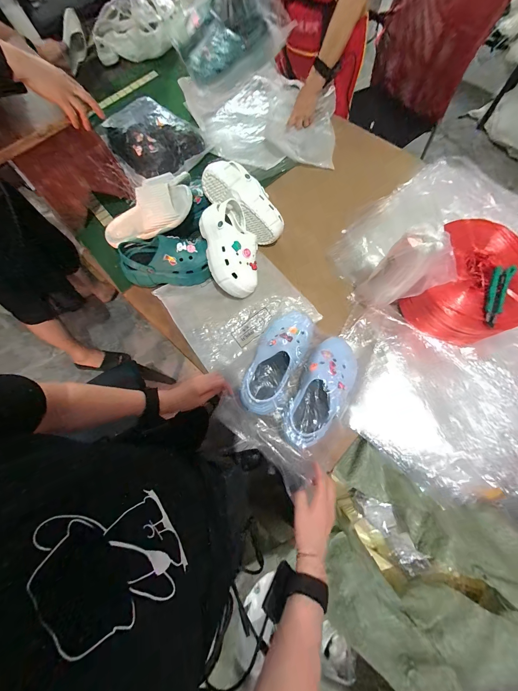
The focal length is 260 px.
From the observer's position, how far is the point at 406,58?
3.622ft

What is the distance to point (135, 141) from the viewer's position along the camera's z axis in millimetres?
754

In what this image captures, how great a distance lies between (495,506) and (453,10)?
1.686m

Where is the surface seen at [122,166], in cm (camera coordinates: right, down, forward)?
(-39.3, -52.0, 74.6)

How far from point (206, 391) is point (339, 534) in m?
0.444

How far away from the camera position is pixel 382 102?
111.1 centimetres

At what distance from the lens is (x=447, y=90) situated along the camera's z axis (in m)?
1.015

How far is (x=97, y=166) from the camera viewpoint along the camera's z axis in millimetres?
687

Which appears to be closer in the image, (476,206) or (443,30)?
(476,206)

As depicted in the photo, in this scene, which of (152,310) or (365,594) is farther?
(152,310)

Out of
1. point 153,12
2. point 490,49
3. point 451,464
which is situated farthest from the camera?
point 490,49

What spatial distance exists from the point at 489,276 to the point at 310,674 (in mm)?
737

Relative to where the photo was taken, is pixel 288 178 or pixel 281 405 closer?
pixel 281 405

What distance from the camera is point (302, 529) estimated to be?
433 mm

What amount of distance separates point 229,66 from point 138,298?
74.0 centimetres

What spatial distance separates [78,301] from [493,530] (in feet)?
4.454

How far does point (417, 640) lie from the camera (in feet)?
1.555

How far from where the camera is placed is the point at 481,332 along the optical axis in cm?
54.2

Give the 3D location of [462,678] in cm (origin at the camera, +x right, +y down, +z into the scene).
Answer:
(34.6, 56.3, 44.8)

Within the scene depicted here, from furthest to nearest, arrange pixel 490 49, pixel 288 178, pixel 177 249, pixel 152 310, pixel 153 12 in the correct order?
1. pixel 490 49
2. pixel 153 12
3. pixel 288 178
4. pixel 152 310
5. pixel 177 249

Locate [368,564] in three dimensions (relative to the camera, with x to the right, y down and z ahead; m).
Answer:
(0.230, 0.456, 0.551)

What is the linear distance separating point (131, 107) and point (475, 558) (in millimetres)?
1384

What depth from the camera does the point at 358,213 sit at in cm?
76.9
